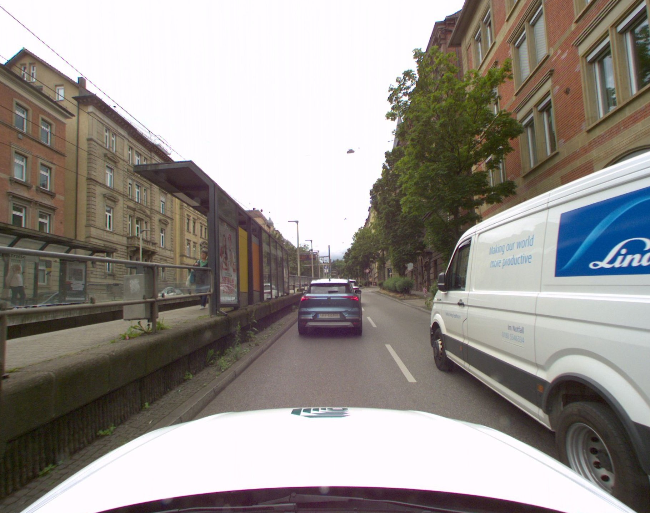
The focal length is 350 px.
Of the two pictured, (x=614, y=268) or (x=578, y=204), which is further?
(x=578, y=204)

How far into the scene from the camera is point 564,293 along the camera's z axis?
263cm

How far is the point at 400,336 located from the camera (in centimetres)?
919

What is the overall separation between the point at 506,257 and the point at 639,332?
1690 millimetres

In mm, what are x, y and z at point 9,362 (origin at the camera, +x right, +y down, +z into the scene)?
(-2065, 683, 2160)

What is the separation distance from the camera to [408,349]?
7.40 metres

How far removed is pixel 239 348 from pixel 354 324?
3.43m

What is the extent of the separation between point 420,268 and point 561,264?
31.4m

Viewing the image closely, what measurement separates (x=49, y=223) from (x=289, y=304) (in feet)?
71.9

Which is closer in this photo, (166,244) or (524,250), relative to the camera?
(524,250)

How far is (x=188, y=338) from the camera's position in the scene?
467 centimetres

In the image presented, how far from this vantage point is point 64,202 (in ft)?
95.4

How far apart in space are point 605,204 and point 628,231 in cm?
29

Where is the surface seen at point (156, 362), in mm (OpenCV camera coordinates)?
(-1943, 1200, 3845)

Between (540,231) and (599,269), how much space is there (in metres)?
0.79

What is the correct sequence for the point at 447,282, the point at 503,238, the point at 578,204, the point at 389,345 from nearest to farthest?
the point at 578,204
the point at 503,238
the point at 447,282
the point at 389,345

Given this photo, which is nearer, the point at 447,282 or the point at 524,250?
the point at 524,250

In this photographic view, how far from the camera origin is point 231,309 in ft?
25.5

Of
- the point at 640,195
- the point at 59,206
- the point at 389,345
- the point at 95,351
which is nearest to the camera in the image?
the point at 640,195

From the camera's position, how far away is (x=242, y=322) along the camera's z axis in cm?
731

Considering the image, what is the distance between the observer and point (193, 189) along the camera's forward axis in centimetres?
823

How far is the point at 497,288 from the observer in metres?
3.76

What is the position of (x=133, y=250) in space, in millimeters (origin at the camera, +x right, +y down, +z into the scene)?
(-19092, -576, 33788)
